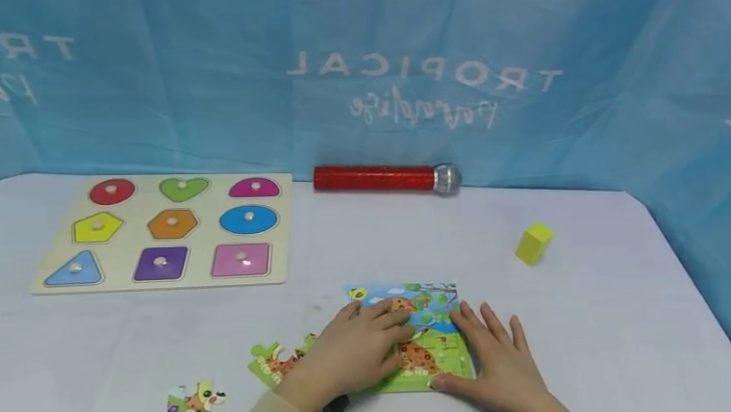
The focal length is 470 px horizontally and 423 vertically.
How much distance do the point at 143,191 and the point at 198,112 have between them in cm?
15.6

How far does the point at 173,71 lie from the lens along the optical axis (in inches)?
24.33

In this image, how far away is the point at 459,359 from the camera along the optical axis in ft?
1.769

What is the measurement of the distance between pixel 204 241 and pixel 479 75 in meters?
0.447

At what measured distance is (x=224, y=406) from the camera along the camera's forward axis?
0.499m

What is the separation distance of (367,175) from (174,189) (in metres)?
0.286

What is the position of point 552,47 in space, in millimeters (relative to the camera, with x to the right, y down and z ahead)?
(245, -230, 587)

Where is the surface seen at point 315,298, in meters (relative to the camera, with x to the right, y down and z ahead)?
(-0.062, 0.128, 0.591)

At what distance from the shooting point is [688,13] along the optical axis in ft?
1.768

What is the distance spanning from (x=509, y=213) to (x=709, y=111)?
30.9 cm

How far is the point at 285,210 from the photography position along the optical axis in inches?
27.13

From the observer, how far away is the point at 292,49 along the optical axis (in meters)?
0.587

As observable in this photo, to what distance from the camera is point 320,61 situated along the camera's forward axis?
602mm

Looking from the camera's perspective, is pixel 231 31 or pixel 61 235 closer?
pixel 231 31

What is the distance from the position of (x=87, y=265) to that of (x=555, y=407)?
1.862 ft

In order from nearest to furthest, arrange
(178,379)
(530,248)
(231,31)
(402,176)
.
(178,379)
(231,31)
(530,248)
(402,176)

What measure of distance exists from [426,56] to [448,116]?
0.107 m

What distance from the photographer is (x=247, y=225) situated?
66.4cm

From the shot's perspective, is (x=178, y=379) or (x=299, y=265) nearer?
(x=178, y=379)

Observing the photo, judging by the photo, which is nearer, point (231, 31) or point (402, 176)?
point (231, 31)

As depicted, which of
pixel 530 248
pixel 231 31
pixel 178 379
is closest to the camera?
pixel 178 379

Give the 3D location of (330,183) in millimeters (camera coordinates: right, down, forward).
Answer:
(-53, -39, 715)

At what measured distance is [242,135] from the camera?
69.9 centimetres
